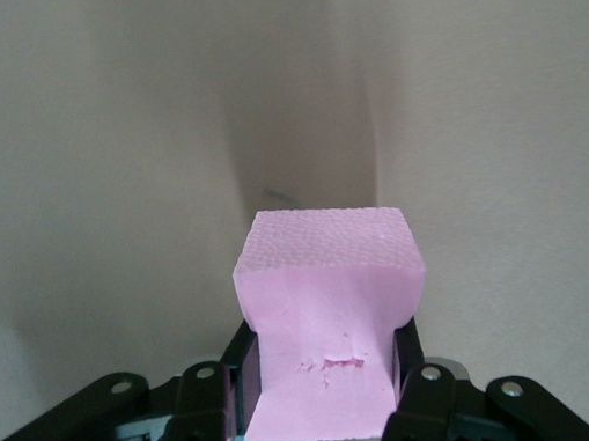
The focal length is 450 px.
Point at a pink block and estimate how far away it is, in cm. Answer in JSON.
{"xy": [329, 279], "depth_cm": 13.7}
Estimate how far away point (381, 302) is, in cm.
14.0
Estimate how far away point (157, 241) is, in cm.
24.3
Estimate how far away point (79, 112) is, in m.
0.23
